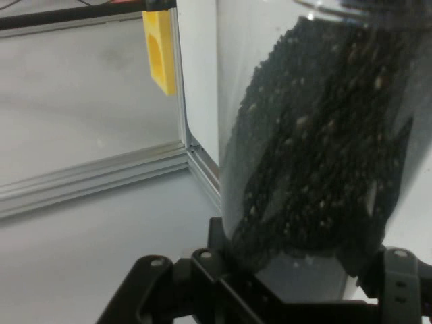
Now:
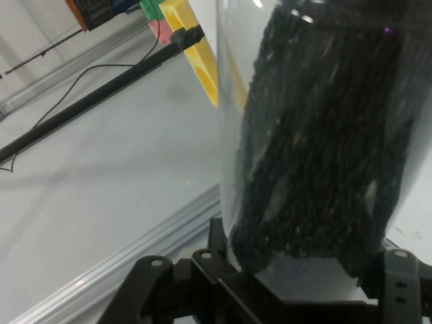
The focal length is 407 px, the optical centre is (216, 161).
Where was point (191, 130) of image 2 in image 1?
[117, 96]
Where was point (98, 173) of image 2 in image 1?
[3, 103]
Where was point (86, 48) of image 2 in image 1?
out of view
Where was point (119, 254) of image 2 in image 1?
[5, 188]
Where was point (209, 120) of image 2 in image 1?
[139, 93]
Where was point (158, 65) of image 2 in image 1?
[120, 15]
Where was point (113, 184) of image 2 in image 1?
[17, 119]
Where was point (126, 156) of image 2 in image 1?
[40, 97]
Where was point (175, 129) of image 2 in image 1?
[101, 89]
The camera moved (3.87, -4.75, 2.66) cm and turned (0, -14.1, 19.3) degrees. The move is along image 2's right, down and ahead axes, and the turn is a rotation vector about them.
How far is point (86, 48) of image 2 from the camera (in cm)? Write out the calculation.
In image 1: out of view, so can't triangulate
Estimated depth ≈ 247.7 cm
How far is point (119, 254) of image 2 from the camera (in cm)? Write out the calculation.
In image 1: (5, 188)
Lens distortion: small
Corrected for the turn = (5, 188) rotated by (0, 14.1, -19.3) degrees = (136, 232)
Disparity in y = 232 − 254 = -22 px
Pixels from centre = 232 − 161 = 71 px
Depth = (focal length × move down − pixels from centre × move ahead) / disparity = (407 × (-4.75) − 71 × 2.66) / (-22) = (-1933.25 − 188.86) / (-22) = -2122.11 / (-22) = 96.5 cm
